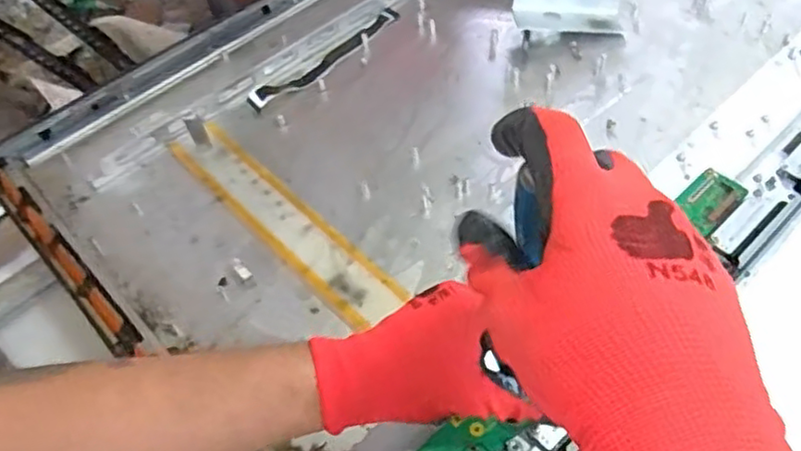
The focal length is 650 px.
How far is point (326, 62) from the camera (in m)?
0.714
